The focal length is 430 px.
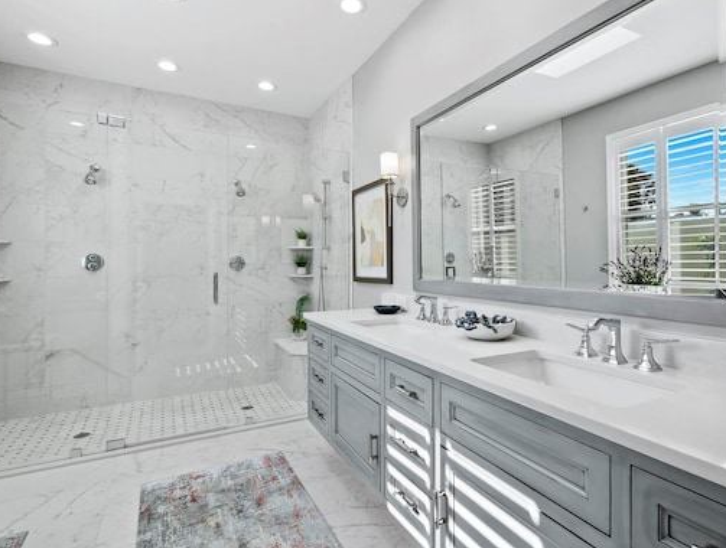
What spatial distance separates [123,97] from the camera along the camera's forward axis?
376cm

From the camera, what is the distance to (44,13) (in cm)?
270

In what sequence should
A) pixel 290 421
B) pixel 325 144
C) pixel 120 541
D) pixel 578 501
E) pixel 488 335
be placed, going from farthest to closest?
pixel 325 144 > pixel 290 421 > pixel 120 541 > pixel 488 335 > pixel 578 501

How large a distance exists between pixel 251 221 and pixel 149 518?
2273 mm

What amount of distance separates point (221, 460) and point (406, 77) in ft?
8.60

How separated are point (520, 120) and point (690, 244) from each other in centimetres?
87

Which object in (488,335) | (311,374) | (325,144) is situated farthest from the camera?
(325,144)

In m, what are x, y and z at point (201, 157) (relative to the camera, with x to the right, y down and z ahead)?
(-1.33, -0.98, 3.68)

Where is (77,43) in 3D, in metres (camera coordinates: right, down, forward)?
(-1.95, -1.59, 3.05)

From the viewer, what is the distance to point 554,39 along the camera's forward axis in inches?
60.2

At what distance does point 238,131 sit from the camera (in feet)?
13.8

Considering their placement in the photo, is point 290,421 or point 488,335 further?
point 290,421

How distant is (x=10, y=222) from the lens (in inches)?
124

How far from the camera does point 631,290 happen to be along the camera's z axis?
1.32 m

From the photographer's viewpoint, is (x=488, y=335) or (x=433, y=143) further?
(x=433, y=143)

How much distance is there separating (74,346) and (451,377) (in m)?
3.17

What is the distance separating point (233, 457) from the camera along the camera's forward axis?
2.79m

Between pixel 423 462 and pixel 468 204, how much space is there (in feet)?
4.01

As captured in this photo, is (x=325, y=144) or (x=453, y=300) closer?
(x=453, y=300)

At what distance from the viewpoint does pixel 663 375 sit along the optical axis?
1.12 m

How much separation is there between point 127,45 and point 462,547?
3.53m

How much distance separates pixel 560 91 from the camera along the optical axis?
156 cm

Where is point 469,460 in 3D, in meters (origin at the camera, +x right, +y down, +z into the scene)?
(0.32, 0.55, 1.28)
